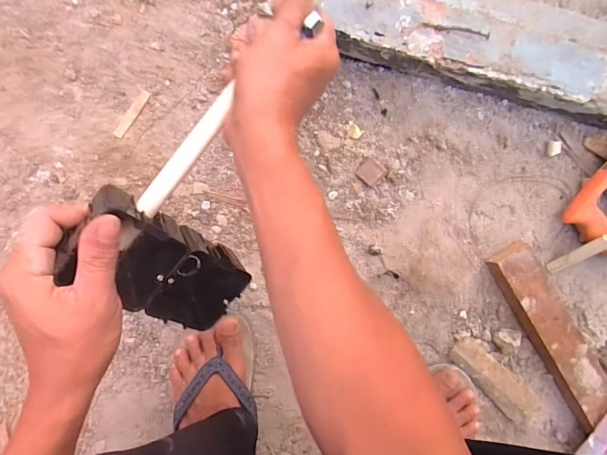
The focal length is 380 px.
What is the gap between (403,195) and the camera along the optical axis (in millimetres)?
526

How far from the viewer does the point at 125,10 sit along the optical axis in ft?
1.716

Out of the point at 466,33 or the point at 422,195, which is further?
the point at 422,195

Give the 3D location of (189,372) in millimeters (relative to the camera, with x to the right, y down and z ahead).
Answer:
(-150, 191, 502)

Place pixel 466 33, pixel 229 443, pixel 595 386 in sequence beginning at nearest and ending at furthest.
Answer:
pixel 229 443 < pixel 466 33 < pixel 595 386

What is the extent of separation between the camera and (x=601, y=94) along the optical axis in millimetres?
469

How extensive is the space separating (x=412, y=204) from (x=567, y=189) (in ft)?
0.700

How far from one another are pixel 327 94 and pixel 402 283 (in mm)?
281

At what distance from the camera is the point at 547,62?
456mm

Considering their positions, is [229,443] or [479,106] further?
[479,106]

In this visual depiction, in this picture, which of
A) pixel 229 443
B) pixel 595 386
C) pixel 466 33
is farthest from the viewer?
pixel 595 386

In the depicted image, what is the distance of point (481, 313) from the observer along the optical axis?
53.6cm

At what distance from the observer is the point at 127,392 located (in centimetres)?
53.8

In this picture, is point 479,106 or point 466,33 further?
point 479,106

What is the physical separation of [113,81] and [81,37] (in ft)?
0.234

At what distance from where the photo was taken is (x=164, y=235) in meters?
0.277

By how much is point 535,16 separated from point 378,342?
463mm

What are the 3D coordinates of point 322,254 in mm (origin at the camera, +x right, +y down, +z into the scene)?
(13, 19, 261)

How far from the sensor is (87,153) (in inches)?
20.88

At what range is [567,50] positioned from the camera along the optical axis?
45.9 cm

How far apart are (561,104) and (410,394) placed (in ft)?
1.425

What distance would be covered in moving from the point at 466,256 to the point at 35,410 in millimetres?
485

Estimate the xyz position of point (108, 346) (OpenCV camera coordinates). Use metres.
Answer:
(-0.137, 0.084, 0.268)
